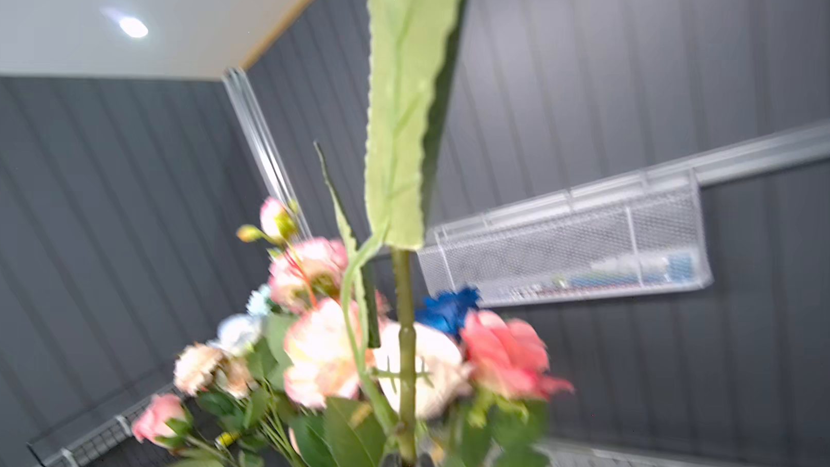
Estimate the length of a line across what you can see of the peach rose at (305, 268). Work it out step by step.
Physical span ≈ 4.2 cm
Edges: (295, 244), (317, 294)
Span in pixels = √((317 - 295)² + (294 - 244)²) = 55 px
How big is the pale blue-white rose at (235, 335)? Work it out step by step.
Physical span ≈ 5.7 cm
Edges: (227, 353), (246, 315)
Span in pixels = √((246 - 227)² + (353 - 315)²) = 42 px
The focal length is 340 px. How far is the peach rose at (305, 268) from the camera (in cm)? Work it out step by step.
Distance = focal length · physical span / span in pixels = 340 · 4.2 / 55 = 26.0 cm
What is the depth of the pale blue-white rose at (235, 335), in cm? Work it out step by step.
Distance = focal length · physical span / span in pixels = 340 · 5.7 / 42 = 46.1 cm
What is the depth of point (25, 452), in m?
0.518
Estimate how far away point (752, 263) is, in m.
0.465
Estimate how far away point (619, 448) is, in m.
0.653
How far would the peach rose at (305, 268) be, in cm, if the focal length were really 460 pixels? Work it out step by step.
Distance = focal length · physical span / span in pixels = 460 · 4.2 / 55 = 35.1 cm
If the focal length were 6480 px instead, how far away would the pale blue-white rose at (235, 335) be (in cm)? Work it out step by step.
Distance = focal length · physical span / span in pixels = 6480 · 5.7 / 42 = 879.4 cm
